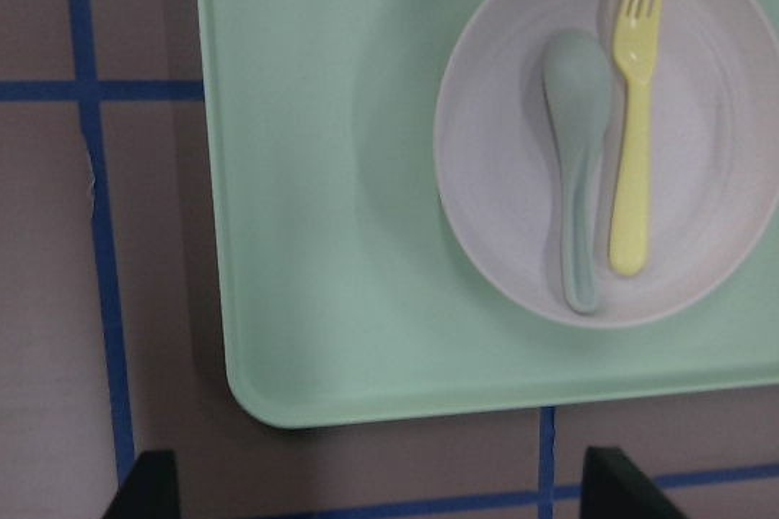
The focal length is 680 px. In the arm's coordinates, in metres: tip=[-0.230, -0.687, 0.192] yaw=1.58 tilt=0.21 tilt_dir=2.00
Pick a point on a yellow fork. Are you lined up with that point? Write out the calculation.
Yellow fork: pixel (636, 35)
Where the gripper would land: (284, 336)
Offset right in the image ≈ 0.186 m
Offset up in the image ≈ 0.154 m
Image right, in the arm's axes = (cos(yaw), sin(yaw)) = (cos(1.58), sin(1.58)) = (-0.009, 1.000)
Image up, in the arm's axes = (-sin(yaw), cos(yaw)) = (-1.000, -0.009)
Move = offset right × image right + offset up × image up = 0.186 × (-0.009, 1.000) + 0.154 × (-1.000, -0.009) = (-0.156, 0.185) m
Goal = tip + move = (-0.230, -0.687) + (-0.156, 0.185) = (-0.386, -0.502) m
Distance to move = √((-0.156)² + 0.185²) = 0.242 m
Lined up (within 0.02 m)? 0.242 ≥ 0.02, so no
